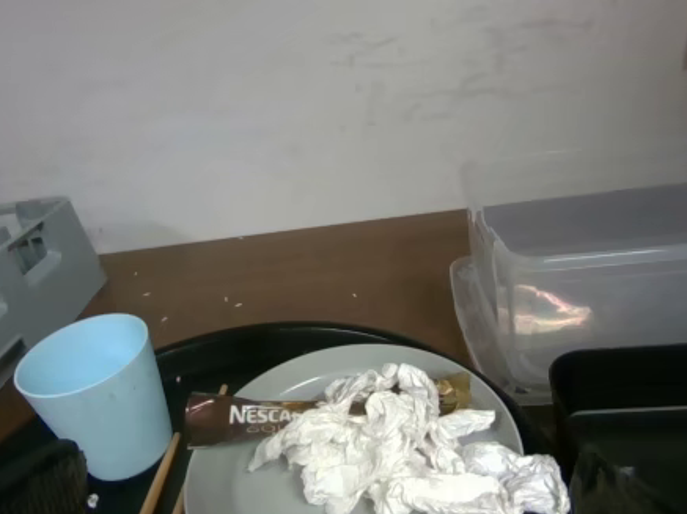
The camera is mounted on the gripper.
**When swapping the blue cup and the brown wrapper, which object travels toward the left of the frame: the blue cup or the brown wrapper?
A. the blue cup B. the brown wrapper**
B.

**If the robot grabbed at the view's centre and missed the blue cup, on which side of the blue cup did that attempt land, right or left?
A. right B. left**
A.

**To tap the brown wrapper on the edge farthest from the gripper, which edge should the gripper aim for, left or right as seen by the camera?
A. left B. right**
A.

